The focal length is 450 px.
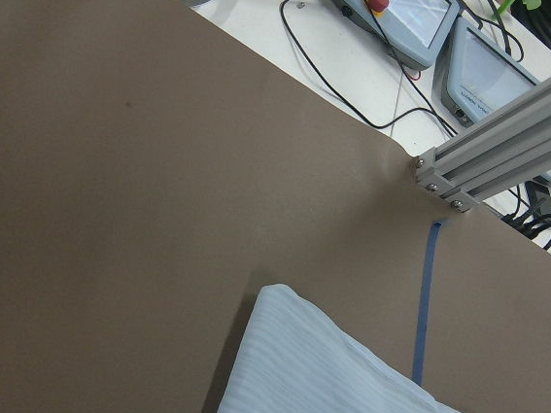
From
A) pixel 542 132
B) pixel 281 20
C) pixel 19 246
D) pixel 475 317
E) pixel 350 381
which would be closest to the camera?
pixel 19 246

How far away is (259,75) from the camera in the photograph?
0.383m

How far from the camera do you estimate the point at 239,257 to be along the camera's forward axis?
1.009 feet

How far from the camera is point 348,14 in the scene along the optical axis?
0.656m

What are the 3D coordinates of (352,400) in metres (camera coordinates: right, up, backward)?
(0.052, -0.133, -0.307)

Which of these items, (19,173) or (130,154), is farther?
(130,154)

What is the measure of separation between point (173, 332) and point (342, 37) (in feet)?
1.675

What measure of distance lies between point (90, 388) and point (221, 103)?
215mm

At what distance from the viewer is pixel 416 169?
0.427 meters

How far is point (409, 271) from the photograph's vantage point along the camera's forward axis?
14.96 inches

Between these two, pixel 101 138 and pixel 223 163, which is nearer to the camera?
pixel 101 138

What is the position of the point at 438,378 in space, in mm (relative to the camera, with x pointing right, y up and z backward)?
(128, -135, -351)

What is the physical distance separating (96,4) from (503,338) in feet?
1.433

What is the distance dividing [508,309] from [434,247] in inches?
3.97

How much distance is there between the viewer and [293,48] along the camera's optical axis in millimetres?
581

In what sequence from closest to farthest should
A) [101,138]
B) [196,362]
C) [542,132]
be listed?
[196,362], [101,138], [542,132]

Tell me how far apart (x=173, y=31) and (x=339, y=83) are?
0.966 ft

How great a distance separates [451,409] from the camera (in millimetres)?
346

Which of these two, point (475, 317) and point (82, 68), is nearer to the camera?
point (82, 68)

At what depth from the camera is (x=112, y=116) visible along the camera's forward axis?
302mm

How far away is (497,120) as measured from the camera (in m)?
0.362

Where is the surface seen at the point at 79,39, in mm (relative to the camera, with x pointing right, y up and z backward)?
(-134, 114, -311)

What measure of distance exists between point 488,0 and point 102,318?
3.236 ft
